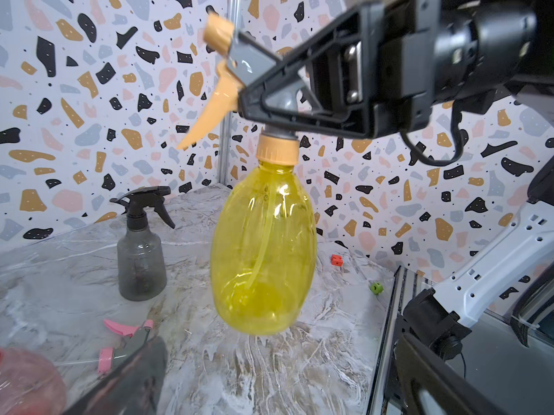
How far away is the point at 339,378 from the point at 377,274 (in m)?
0.328

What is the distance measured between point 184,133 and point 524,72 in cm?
76.8

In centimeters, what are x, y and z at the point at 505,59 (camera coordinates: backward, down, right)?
(-15.4, -9.2, 15.1)

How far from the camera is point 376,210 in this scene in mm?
686

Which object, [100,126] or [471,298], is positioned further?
[100,126]

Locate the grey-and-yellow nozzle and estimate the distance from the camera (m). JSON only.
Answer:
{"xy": [241, 68], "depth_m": 0.135}

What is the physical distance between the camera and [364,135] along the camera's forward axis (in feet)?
0.475

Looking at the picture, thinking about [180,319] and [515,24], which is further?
[180,319]

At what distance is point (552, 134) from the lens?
471 millimetres

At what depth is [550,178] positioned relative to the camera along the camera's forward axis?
322mm

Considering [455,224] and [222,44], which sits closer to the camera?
[222,44]

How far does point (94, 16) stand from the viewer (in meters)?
0.482

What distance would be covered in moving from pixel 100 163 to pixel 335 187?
24.99 inches

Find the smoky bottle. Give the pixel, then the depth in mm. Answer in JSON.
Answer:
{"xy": [141, 251], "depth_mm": 399}

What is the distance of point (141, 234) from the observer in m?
0.394

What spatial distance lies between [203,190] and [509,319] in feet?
3.165

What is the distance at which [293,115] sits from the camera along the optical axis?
139mm

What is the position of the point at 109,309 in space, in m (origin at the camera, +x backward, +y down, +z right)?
(-0.415, 0.171, -0.301)

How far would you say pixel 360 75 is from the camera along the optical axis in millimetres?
131
